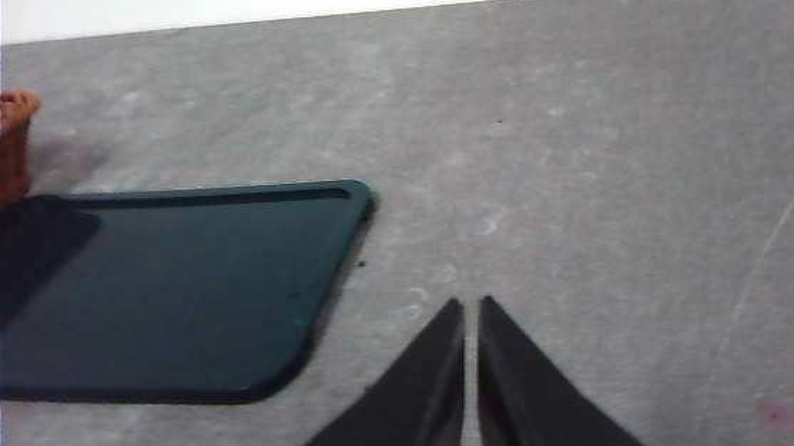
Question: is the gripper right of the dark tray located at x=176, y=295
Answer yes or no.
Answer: Yes

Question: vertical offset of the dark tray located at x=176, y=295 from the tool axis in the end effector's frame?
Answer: Down: 11.4 centimetres

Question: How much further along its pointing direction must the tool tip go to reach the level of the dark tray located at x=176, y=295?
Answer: 18.7 centimetres

